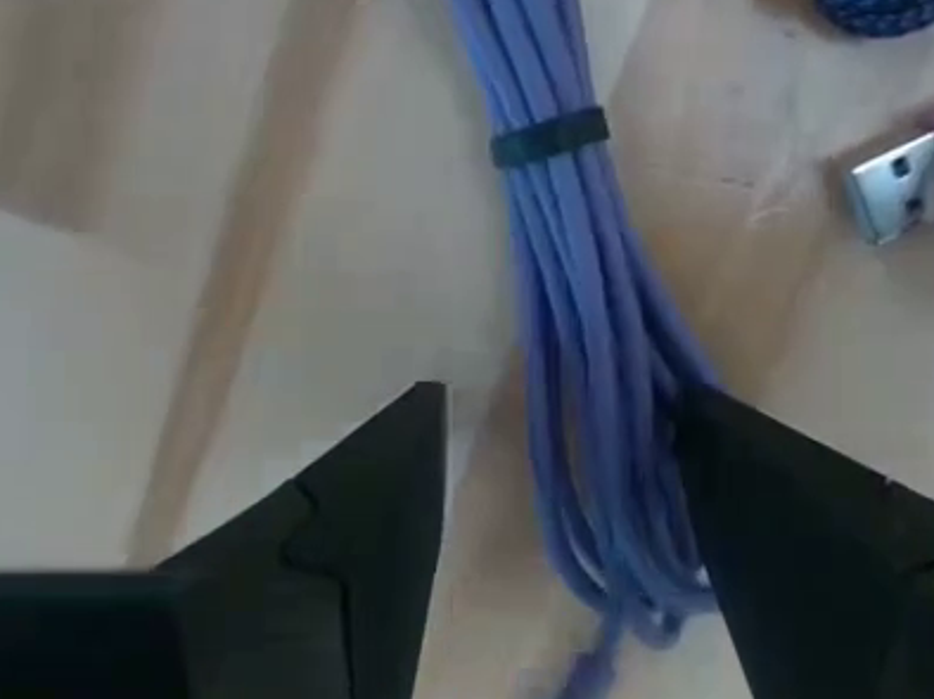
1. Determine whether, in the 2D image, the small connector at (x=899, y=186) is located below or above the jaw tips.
above
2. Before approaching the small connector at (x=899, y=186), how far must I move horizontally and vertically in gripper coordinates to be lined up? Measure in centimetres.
4.6 cm to the right; 3.1 cm up
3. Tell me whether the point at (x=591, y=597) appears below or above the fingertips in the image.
below
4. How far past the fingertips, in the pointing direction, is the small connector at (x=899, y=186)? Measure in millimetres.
9 mm
